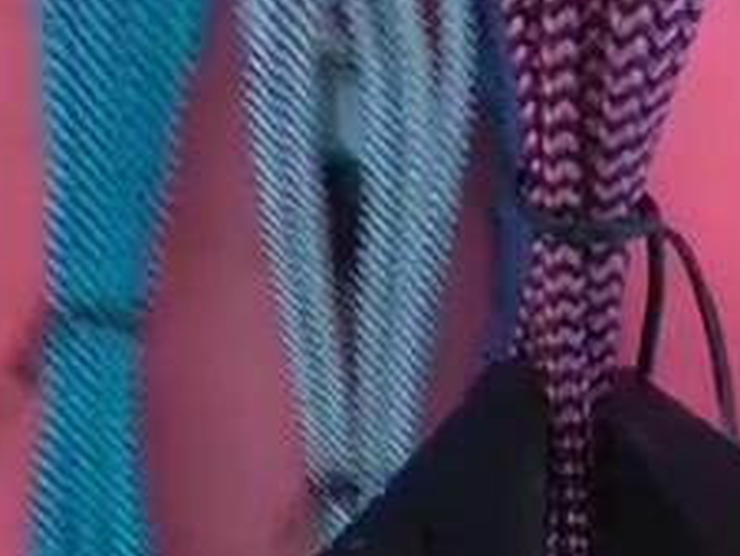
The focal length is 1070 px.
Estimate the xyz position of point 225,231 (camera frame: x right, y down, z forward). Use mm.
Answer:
(-21, -7, 160)

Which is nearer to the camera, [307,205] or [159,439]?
[307,205]

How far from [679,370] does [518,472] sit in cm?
9.4

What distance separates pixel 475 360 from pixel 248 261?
0.121 feet

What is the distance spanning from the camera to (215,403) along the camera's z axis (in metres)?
0.168

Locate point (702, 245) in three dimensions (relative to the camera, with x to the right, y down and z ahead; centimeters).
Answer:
(5.1, -0.5, 16.0)

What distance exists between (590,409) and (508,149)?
0.205ft

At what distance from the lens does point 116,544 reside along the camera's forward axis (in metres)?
0.163

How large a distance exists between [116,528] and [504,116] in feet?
0.270

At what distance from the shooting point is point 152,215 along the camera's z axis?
0.154 meters

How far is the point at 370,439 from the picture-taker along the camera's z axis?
0.515ft

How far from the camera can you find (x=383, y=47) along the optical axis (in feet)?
0.459

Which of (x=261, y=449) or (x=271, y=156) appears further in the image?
(x=261, y=449)

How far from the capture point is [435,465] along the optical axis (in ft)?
0.266

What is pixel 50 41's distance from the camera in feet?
0.469

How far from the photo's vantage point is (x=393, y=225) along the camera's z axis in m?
0.147

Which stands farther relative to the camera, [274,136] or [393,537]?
[274,136]
